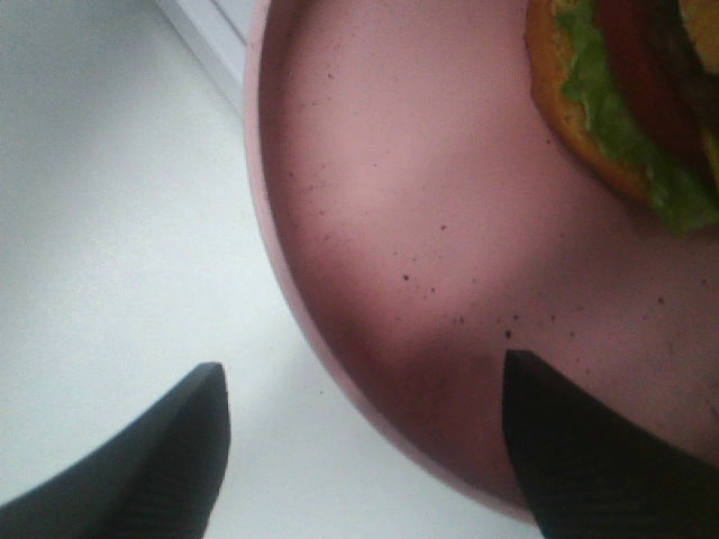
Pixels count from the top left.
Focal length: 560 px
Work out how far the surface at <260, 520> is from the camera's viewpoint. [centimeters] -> Approximately 19.0 cm.
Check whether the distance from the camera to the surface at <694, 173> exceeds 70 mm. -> yes
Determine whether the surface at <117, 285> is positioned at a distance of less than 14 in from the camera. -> yes
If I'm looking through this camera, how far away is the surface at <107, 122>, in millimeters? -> That's 186 mm.
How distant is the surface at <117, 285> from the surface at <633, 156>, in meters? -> Roughly 0.166 m.
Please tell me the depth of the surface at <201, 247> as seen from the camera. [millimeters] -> Depth: 191 mm.
